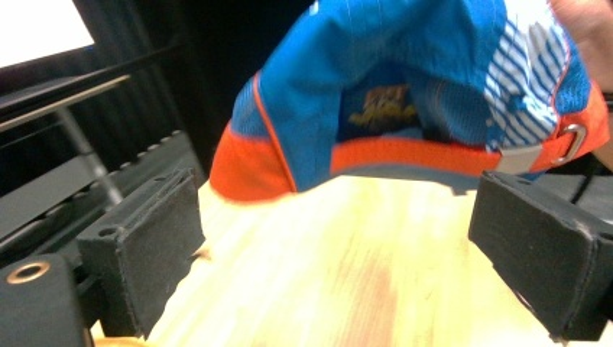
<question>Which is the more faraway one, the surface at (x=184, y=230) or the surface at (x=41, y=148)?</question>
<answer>The surface at (x=41, y=148).</answer>
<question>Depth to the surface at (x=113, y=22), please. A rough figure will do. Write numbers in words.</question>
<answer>One hundred ninety centimetres.</answer>
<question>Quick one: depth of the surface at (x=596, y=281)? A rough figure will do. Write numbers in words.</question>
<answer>Six centimetres.</answer>
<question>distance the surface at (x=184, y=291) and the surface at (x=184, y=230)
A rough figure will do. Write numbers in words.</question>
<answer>Forty-two centimetres.</answer>
